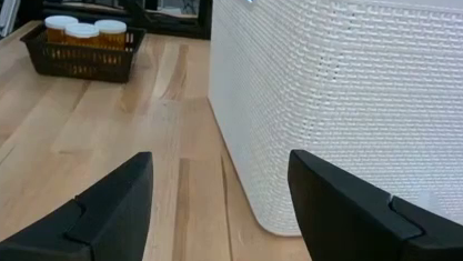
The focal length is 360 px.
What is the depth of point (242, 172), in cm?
34.3
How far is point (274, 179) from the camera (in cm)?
26.6
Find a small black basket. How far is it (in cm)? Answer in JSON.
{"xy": [69, 61], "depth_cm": 48.7}
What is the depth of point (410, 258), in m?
0.057
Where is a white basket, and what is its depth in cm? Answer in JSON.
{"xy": [382, 52], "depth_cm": 20.6}
